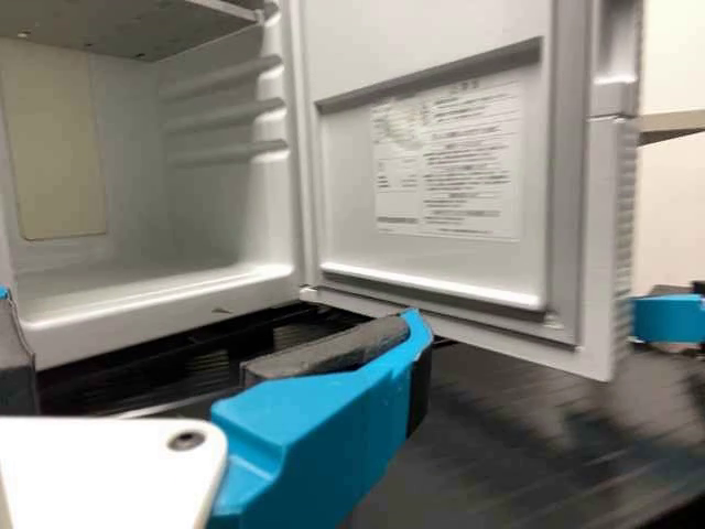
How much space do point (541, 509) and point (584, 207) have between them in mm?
173

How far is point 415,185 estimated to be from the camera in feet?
1.371

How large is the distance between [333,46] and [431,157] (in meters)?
0.166

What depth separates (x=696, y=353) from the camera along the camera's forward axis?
1.488ft

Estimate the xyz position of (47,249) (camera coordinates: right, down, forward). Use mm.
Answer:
(-382, -14, 634)

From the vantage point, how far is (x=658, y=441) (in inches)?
12.46

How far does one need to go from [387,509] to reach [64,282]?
1.446ft

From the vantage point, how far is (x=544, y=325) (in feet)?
1.103

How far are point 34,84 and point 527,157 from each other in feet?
1.927

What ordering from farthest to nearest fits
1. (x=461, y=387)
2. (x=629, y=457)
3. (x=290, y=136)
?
(x=290, y=136)
(x=461, y=387)
(x=629, y=457)

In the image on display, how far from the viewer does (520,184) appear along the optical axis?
1.110ft

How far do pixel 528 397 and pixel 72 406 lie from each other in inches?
14.23

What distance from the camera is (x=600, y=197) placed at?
0.294 metres

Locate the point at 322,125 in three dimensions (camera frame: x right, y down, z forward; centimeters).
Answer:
(-2.7, -14.0, 51.3)

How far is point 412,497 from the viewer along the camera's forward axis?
274mm

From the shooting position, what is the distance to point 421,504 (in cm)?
26.8

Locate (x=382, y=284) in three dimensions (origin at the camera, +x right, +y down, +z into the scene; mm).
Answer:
(32, 23, 468)

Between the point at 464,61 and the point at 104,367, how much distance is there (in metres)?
0.377

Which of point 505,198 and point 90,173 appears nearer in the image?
point 505,198

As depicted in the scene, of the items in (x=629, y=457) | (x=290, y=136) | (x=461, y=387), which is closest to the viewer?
(x=629, y=457)

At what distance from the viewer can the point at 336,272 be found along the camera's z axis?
1.702 feet

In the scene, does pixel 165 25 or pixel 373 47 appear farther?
pixel 165 25

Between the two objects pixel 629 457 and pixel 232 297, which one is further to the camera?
pixel 232 297
